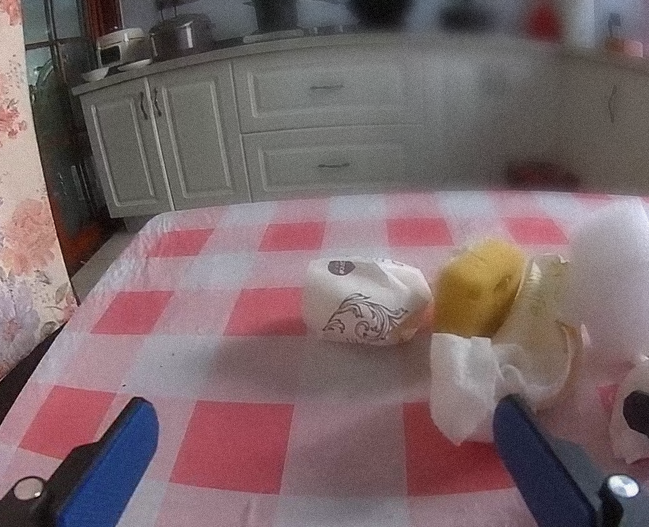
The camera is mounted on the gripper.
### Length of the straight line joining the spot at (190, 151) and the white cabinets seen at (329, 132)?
about 0.60 m

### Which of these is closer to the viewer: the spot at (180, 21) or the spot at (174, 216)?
the spot at (174, 216)

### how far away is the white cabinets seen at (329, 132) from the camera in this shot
about 1.61 m

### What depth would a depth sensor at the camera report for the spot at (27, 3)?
about 1.29 m

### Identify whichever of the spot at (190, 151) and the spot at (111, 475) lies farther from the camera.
the spot at (190, 151)

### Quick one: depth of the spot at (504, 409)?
about 0.10 m

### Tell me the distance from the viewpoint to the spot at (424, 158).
about 1.62 m

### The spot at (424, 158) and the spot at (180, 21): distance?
about 1.22 m

